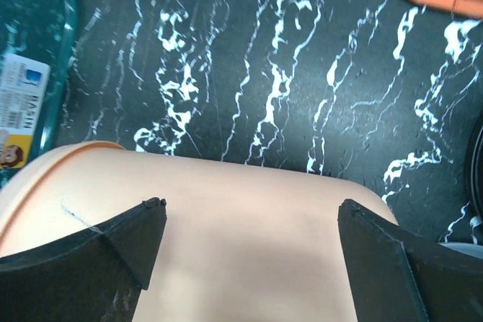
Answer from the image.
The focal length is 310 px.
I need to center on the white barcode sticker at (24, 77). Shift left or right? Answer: Left
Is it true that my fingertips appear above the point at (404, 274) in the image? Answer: Yes
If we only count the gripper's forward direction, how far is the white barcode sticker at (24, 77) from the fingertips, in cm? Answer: 20.6 cm
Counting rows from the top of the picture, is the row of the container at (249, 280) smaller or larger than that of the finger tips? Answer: Larger
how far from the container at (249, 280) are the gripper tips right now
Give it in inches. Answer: 1.5 in
